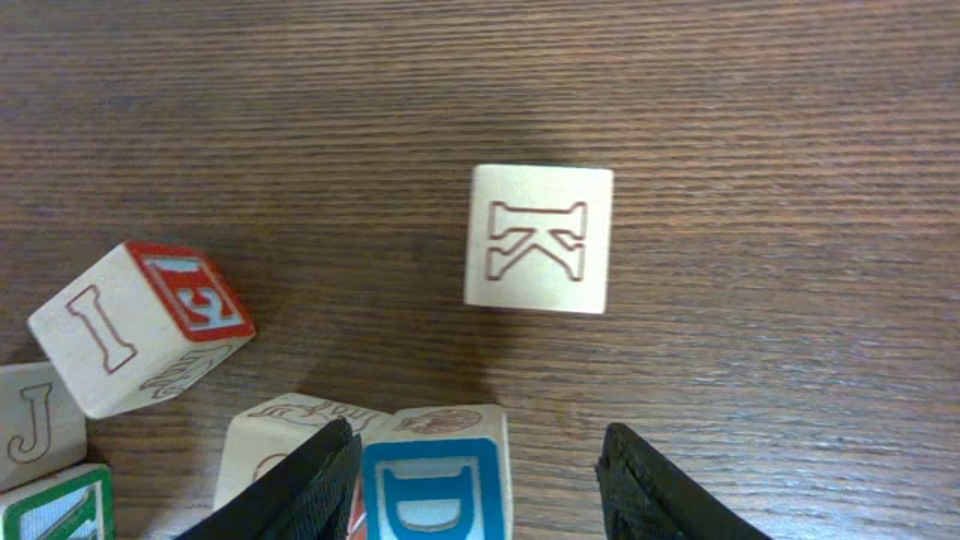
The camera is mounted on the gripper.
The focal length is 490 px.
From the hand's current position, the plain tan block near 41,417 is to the left.
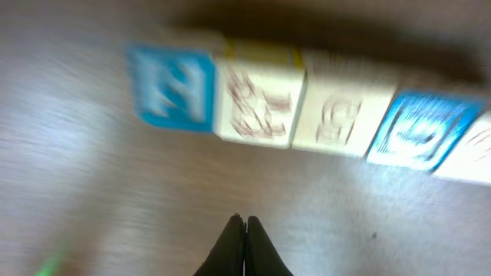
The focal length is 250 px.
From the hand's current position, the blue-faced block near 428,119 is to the right.
